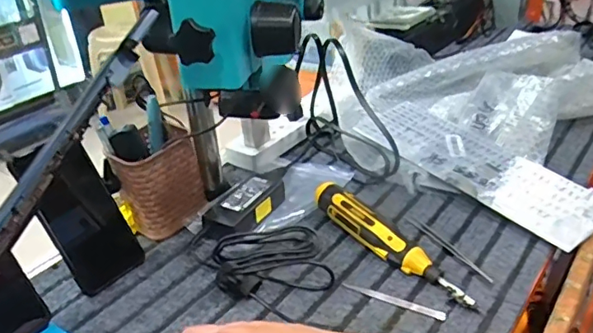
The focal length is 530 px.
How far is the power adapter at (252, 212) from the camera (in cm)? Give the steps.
Opposite edges: (253, 174), (315, 291)
Actual size across the view ≈ 14.7 cm
Size in the image = √((315 - 253)² + (291 - 174)²) = 132 px
Depth = focal length × actual size / size in the image = 530 × 14.7 / 132 = 59.0 cm
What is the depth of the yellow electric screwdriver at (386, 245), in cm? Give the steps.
Opposite edges: (317, 187), (475, 308)
Actual size across the view ≈ 20.8 cm
Size in the image = √((475 - 317)² + (308 - 187)²) = 199 px
Depth = focal length × actual size / size in the image = 530 × 20.8 / 199 = 55.4 cm
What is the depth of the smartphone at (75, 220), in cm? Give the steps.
Opposite edges: (37, 147), (117, 280)
Actual size across the view ≈ 15.9 cm
Size in the image = √((117 - 37)² + (280 - 147)²) = 155 px
Depth = focal length × actual size / size in the image = 530 × 15.9 / 155 = 54.4 cm
